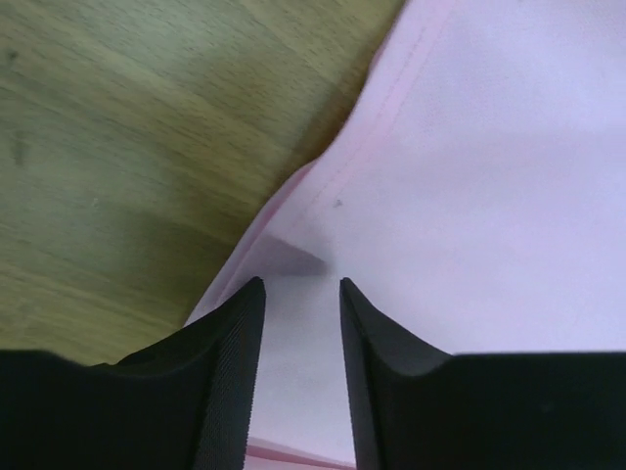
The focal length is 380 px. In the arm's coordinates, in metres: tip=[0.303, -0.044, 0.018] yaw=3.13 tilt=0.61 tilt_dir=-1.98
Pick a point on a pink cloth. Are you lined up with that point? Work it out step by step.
Pink cloth: at (466, 196)
Going straight down, the gripper lands at: (295, 273)
Error right in the image: about 0.076 m
Error up in the image: about 0.028 m
Image right, in the arm's axes = (cos(yaw), sin(yaw)) = (cos(3.13), sin(3.13)) = (-1.000, 0.012)
Image up, in the arm's axes = (-sin(yaw), cos(yaw)) = (-0.012, -1.000)
Move = error right * image right + error up * image up = 0.076 * (-1.000, 0.012) + 0.028 * (-0.012, -1.000) = (-0.076, -0.027) m
Target = tip + move = (0.303, -0.044) + (-0.076, -0.027) = (0.227, -0.071) m
Distance to move = sqrt((-0.076)^2 + (-0.027)^2) = 0.081 m
Lined up (within 0.02 m)? 0.081 >= 0.02, so no
